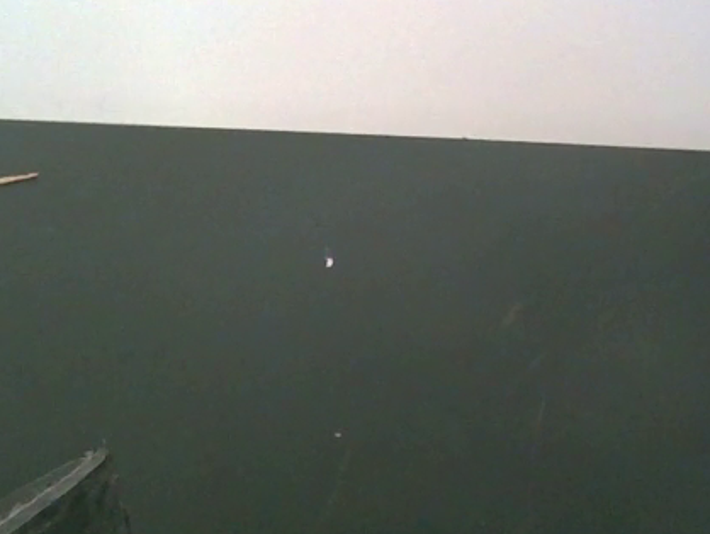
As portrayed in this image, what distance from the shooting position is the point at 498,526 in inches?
8.79

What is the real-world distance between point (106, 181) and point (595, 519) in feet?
1.10

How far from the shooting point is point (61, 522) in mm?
83

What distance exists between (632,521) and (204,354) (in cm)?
18.4

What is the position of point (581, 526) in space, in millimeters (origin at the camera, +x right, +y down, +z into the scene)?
(78, 89, 222)

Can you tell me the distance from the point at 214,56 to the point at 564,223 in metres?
0.27

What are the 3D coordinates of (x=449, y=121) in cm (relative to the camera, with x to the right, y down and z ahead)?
(7.0, -10.7, 48.5)

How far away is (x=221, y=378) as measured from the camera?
283 millimetres

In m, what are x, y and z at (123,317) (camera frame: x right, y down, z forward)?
(-0.106, 0.023, 0.317)

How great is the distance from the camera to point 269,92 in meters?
0.49

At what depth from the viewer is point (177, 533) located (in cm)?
22.7

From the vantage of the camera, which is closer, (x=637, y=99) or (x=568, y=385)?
(x=568, y=385)

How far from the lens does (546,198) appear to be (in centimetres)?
39.6

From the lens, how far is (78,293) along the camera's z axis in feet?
1.09

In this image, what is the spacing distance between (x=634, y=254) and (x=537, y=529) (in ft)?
0.60

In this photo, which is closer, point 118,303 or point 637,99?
point 118,303

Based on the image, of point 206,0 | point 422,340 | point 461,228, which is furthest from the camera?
point 206,0

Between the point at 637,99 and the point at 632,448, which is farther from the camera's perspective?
the point at 637,99

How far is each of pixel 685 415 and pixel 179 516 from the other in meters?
0.20

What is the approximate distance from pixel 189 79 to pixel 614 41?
0.30m

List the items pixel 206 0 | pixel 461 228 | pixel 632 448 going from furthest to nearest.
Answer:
pixel 206 0
pixel 461 228
pixel 632 448

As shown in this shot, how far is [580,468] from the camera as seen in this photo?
0.788 ft

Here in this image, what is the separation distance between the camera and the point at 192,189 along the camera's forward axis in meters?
0.41
